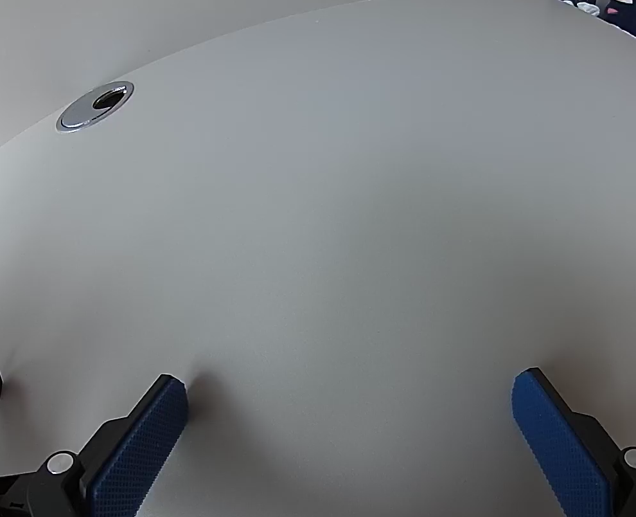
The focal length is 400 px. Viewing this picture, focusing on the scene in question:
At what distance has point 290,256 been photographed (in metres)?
0.142

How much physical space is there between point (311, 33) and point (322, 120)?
13.6cm

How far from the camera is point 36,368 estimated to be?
0.392ft

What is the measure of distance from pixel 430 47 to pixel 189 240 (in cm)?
22.2

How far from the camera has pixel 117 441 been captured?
0.075 meters

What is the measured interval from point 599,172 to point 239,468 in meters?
0.208

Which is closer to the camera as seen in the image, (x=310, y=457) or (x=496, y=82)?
(x=310, y=457)

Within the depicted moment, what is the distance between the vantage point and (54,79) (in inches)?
9.45

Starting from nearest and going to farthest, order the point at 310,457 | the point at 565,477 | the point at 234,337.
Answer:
the point at 565,477 → the point at 310,457 → the point at 234,337

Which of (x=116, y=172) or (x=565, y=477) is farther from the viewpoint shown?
(x=116, y=172)

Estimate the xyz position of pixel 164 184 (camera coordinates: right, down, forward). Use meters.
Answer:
(-0.072, -0.035, 0.174)

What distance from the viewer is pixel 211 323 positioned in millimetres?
128

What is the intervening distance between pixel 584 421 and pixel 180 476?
0.109 m

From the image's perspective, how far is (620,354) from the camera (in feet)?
0.346

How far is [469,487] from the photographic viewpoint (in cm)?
8.9

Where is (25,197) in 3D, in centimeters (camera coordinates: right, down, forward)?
(-17.4, -3.6, 18.4)

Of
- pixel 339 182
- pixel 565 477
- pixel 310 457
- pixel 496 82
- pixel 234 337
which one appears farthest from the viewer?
pixel 496 82

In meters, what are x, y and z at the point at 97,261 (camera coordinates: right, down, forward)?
(-0.094, 0.001, 0.149)

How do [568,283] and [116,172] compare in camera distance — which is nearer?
[568,283]

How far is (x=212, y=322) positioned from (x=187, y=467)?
0.049m

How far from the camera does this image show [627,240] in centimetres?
13.5

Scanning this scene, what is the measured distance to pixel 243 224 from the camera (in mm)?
154

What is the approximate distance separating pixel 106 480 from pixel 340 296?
91 mm
